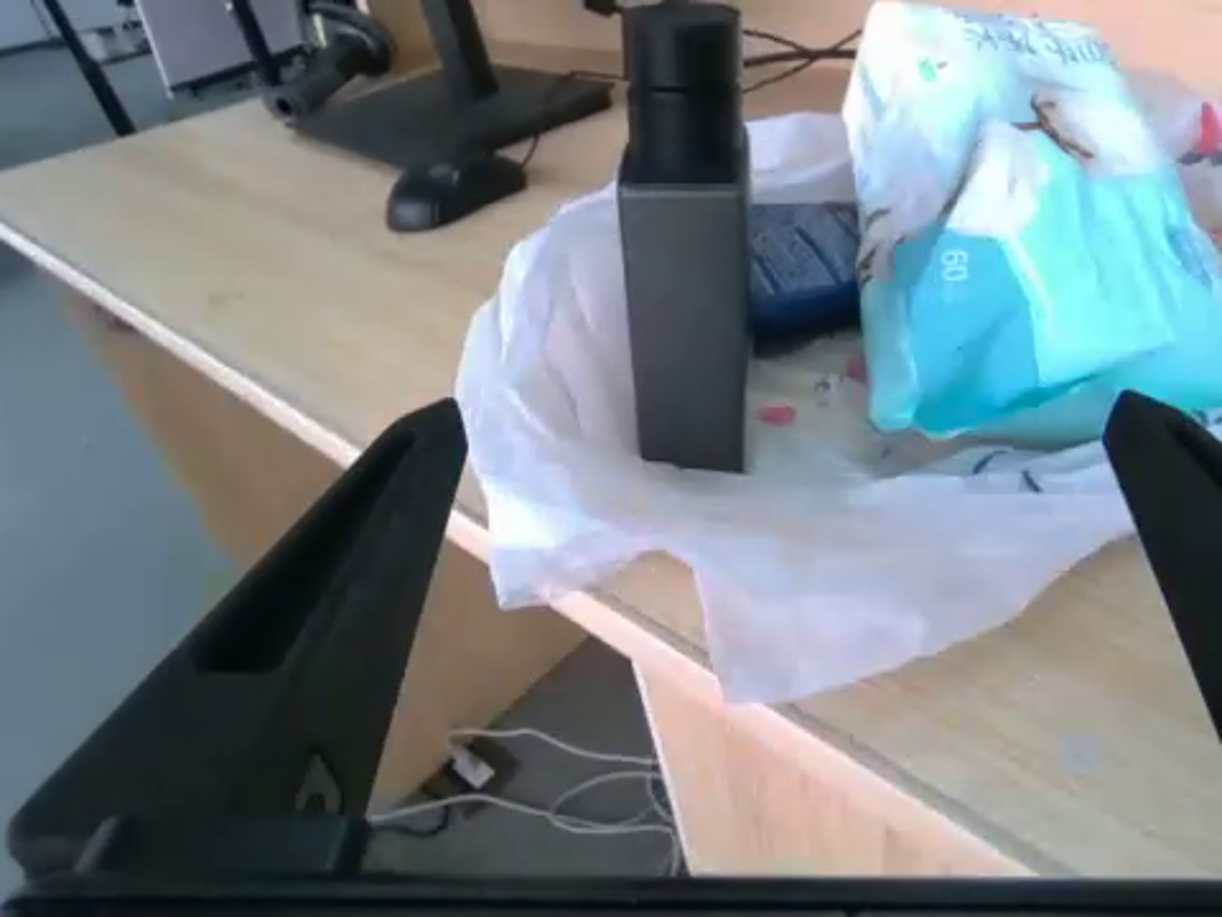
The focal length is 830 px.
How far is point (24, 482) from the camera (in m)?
2.145
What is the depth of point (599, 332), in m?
0.275
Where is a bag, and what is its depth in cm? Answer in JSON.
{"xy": [922, 551], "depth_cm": 21.2}
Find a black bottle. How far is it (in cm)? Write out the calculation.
Location: (686, 166)
Endpoints: (622, 238), (747, 236)
Size in pixels = sqrt((747 - 622)^2 + (238 - 236)^2) = 125 px
Real size: about 2.9 cm
Depth = focal length * real size / size in pixels = 830 * 2.9 / 125 = 19.3 cm
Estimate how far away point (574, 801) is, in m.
1.315
